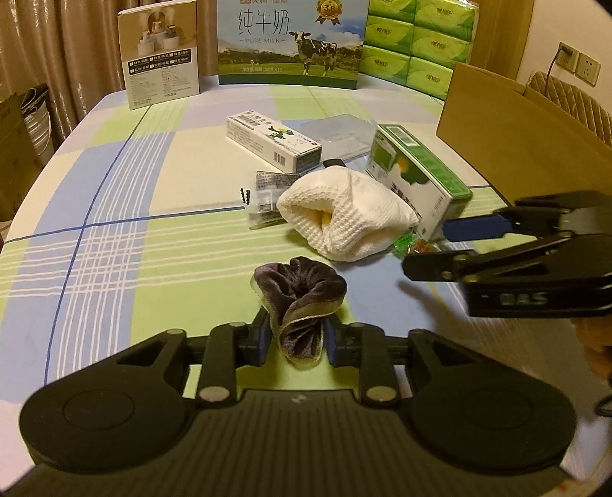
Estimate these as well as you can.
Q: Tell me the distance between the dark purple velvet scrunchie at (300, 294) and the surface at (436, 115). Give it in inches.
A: That's roughly 19.2 in.
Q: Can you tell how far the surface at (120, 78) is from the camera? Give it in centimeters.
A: Close to 101.3 cm.
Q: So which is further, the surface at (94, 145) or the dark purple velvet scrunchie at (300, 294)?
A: The surface at (94, 145) is more distant.
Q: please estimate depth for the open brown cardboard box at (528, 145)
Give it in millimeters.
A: Somewhere near 232 mm.
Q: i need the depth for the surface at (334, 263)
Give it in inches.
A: Close to 8.3 in.
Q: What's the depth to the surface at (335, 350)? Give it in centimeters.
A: It's about 10.2 cm away.
